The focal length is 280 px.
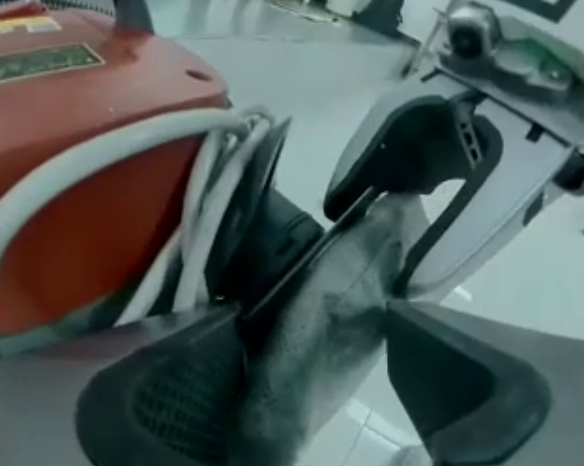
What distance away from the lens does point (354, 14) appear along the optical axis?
2311mm

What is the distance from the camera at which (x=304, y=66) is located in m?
0.918

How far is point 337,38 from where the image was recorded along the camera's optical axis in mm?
1115

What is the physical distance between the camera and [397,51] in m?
1.798

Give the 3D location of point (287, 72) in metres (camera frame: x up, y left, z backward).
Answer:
(0.540, 0.021, -0.850)

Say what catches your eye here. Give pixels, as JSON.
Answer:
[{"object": "white cord", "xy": [53, 176]}]

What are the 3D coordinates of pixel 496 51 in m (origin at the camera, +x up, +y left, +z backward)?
(0.079, -0.095, -0.093)

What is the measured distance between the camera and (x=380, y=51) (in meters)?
1.489

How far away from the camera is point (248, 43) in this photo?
64.9cm

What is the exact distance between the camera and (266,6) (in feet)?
3.986

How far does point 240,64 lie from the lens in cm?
67.1
